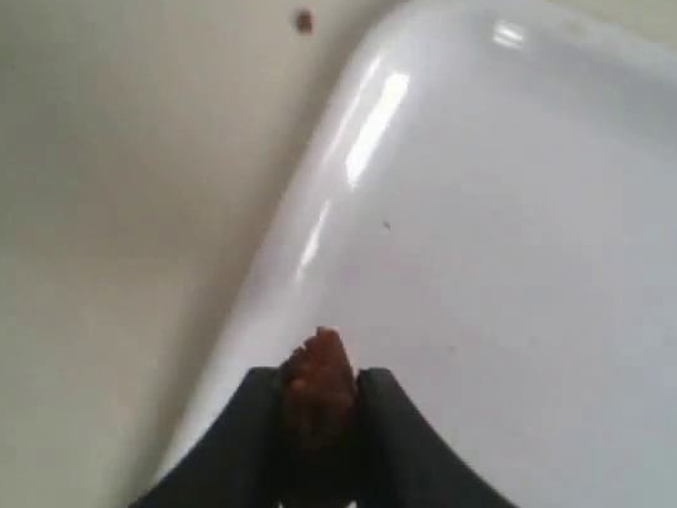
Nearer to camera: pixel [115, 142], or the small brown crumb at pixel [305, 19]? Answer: the small brown crumb at pixel [305, 19]
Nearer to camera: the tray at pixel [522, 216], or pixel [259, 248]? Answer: the tray at pixel [522, 216]
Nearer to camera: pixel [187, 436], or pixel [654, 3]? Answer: pixel [654, 3]
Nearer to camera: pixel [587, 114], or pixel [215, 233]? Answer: pixel [587, 114]
